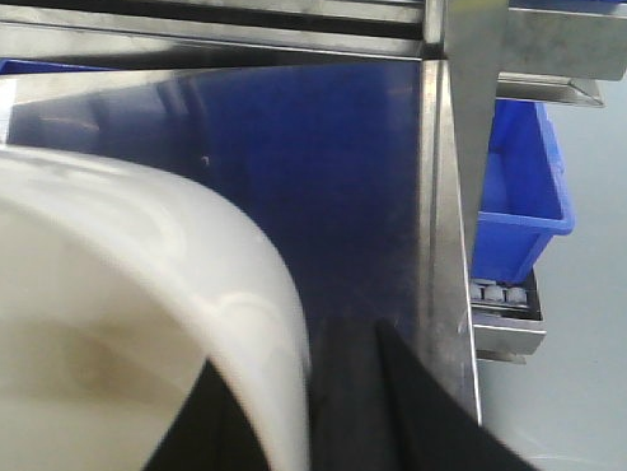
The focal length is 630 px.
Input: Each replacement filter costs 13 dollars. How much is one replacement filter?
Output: One replacement filter costs 13 dollars.
Input: I'd like the distance from the camera to the steel rail at <151, 13>. In centimetres, please.
Output: 52.8cm
Input: the depth at the surface at <363, 155>? In centimetres, please.
Output: 44.8cm
Input: Between the white bin at <62, 331> and the steel rail at <151, 13>, how far is it? In centimetres, please.
Output: 42.5cm
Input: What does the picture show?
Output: A close, blurry white rounded object and dark gripper parts appear in front of a metal frame, with a blue bin on the right.
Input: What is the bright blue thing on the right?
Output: It is a blue plastic bin.
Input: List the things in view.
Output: A white rounded object, dark gripper parts, metal rails, a dark blue shiny surface, a blue bin and a grey floor.
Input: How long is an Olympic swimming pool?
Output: 50 metres
